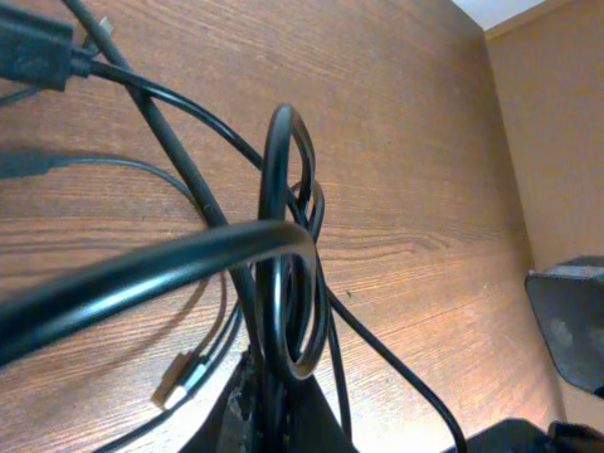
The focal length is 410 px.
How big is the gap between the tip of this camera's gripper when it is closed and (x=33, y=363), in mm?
144

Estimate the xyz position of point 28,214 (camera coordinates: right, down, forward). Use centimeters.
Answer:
(-13.0, -0.6, 18.6)

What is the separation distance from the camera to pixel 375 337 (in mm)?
352

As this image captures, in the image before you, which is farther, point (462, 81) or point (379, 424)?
point (462, 81)

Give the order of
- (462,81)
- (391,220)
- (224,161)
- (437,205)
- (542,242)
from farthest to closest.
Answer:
(542,242) → (462,81) → (437,205) → (391,220) → (224,161)

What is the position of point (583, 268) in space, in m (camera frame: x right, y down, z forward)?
(0.094, 0.014, 0.140)

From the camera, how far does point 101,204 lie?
21.2 cm

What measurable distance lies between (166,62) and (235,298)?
16.0 cm

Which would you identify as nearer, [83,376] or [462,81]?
[83,376]

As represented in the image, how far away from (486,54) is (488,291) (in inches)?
19.76

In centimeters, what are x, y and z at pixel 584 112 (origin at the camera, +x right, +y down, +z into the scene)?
(50.0, -20.2, 74.5)

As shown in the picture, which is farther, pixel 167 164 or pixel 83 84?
pixel 167 164

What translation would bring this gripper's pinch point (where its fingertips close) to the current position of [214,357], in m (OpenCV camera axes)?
(-0.048, 0.046, 0.151)

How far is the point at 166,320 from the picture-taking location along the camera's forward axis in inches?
8.97

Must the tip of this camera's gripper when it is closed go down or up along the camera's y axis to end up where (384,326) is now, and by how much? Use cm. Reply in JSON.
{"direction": "down", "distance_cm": 5.9}

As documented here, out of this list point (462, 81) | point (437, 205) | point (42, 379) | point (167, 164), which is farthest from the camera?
point (462, 81)

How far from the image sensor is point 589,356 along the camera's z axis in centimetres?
13.6

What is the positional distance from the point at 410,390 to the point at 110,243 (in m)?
0.32

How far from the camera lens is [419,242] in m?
0.47

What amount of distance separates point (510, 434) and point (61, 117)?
0.25 meters

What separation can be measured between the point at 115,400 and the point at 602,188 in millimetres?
817

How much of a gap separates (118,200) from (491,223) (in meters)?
0.59

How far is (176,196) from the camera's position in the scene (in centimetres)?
24.7

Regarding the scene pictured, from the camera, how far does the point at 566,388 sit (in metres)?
0.76

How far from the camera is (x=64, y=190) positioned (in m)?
0.20

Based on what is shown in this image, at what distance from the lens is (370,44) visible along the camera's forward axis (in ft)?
1.55

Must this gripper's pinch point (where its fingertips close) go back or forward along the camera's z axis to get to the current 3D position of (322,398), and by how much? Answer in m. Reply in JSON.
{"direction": "back", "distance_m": 0.024}
